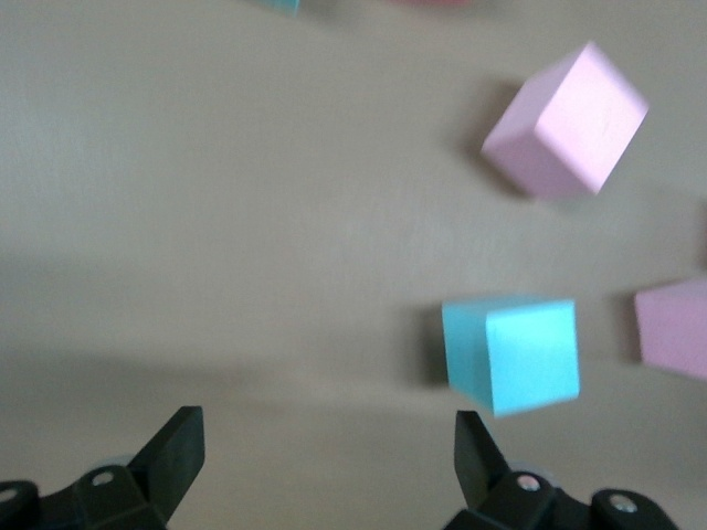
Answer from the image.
| Wrist image vertical direction from the gripper axis for the small matte light-blue cube at (509, 345) | Up. |
| distance from fingertips to the pink block at (560, 137) | 0.213 m. |
| approach-axis distance from the gripper tips to the small matte light-blue cube at (509, 345) | 0.087 m. |
